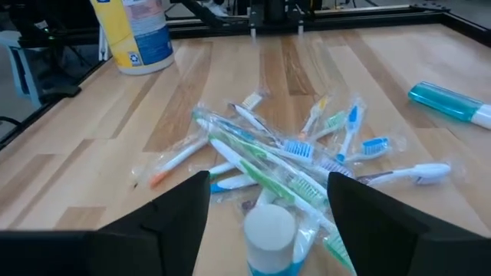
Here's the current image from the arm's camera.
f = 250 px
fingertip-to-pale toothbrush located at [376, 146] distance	17.6 cm
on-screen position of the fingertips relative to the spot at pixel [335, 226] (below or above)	above
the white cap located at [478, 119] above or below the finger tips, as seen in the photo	above
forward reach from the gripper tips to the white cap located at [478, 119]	16.5 cm
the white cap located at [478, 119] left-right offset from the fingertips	right 24.3 cm
